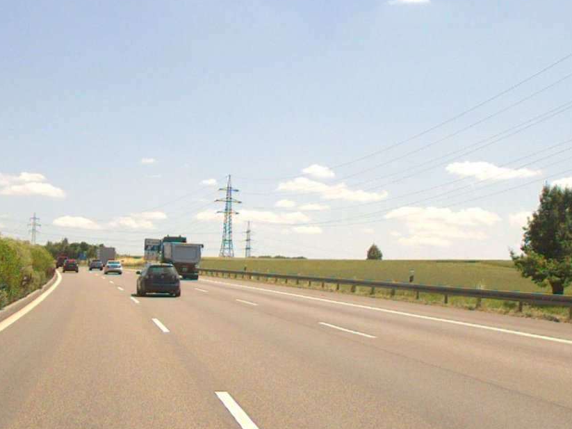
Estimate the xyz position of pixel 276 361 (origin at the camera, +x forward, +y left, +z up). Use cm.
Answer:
(1738, 14, -218)

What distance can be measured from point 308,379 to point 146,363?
3133 millimetres

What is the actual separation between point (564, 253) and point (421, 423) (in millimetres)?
67388

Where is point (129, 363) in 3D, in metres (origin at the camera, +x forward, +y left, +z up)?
(16.68, 2.34, -2.14)

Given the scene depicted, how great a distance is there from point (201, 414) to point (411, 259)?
4058cm

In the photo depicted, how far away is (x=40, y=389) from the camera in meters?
13.1

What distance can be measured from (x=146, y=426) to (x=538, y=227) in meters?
72.0

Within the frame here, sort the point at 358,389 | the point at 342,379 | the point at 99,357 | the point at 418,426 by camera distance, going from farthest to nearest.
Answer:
1. the point at 99,357
2. the point at 342,379
3. the point at 358,389
4. the point at 418,426

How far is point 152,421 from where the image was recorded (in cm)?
1069

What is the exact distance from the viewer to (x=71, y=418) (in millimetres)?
10785

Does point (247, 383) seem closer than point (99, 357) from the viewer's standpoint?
Yes

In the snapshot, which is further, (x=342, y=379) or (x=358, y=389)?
(x=342, y=379)

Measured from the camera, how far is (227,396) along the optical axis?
514 inches

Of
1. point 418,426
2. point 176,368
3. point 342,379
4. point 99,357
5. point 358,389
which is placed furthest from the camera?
point 99,357

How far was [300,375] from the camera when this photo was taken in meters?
15.5

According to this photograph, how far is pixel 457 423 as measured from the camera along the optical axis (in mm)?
10998

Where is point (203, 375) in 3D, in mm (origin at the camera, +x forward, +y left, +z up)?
(15179, 1123, -2078)

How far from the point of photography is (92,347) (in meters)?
19.9

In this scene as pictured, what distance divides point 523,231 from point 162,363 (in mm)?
66782

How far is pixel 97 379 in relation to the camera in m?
14.3

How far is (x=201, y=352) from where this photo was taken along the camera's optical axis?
19032mm

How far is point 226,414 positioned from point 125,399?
164cm

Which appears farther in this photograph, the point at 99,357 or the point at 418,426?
the point at 99,357
